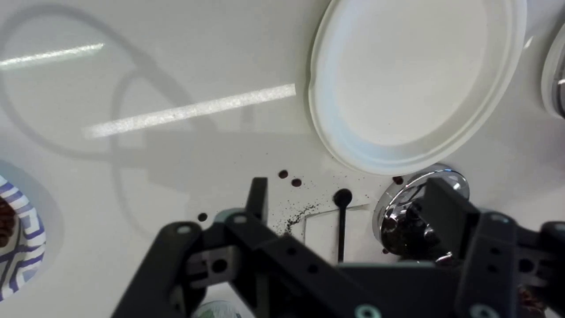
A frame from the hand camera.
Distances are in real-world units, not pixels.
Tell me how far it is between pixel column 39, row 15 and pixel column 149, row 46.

6.6 centimeters

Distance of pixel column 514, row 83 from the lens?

35.6 centimeters

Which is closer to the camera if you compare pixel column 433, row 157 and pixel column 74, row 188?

pixel column 74, row 188

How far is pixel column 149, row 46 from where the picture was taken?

23.4 centimeters

